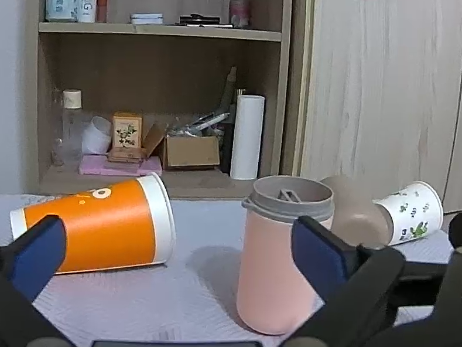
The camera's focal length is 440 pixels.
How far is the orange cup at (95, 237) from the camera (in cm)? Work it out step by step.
True span ≈ 6.9 cm
Endpoints: (85, 192), (103, 269)
Apparent span = √((103 - 85)² + (269 - 192)²) = 79 px
Depth = focal length × true span / apparent span = 440 × 6.9 / 79 = 38.4 cm
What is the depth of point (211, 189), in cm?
85.7
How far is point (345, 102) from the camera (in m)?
0.773
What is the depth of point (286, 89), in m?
0.824
